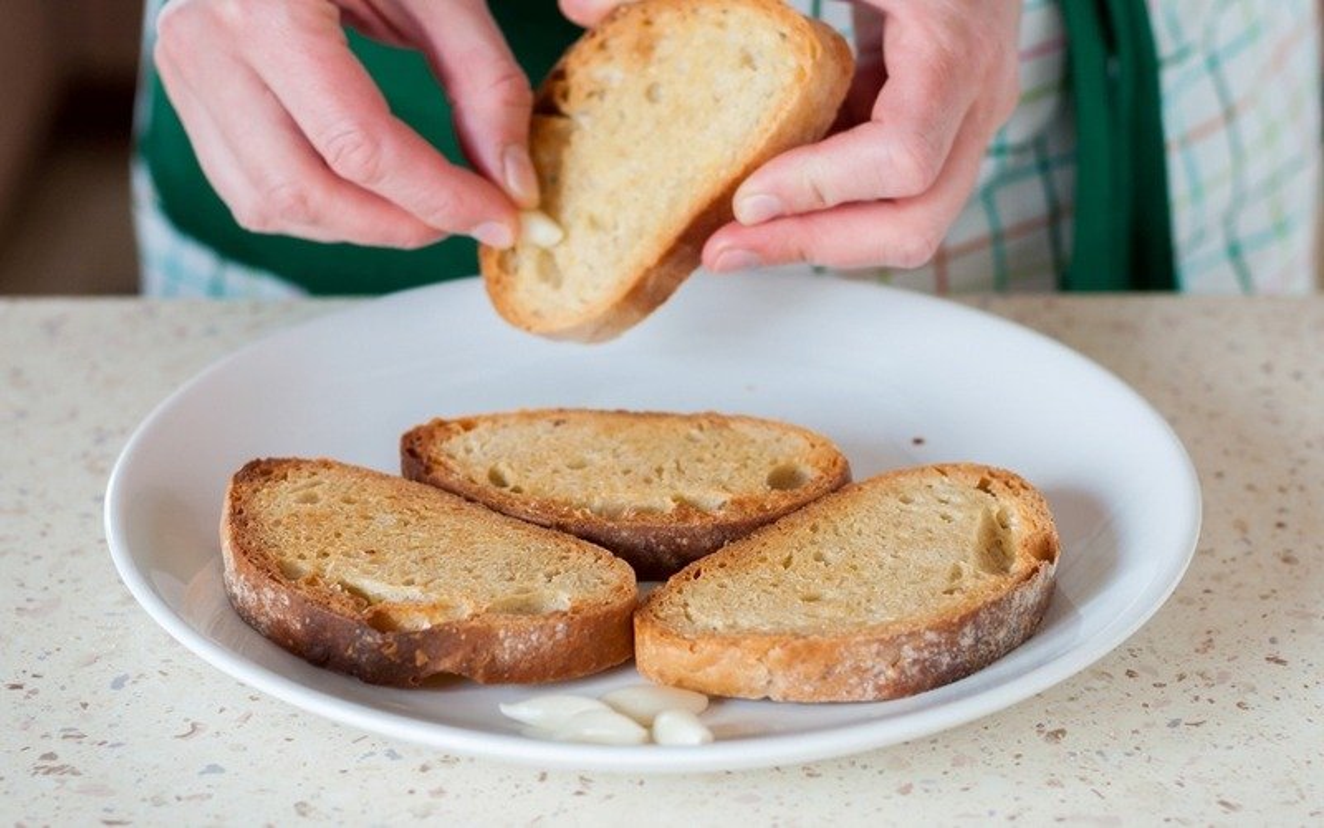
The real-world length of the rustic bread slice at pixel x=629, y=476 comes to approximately 10.9 centimetres.
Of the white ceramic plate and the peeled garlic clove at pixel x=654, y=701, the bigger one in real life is the white ceramic plate.
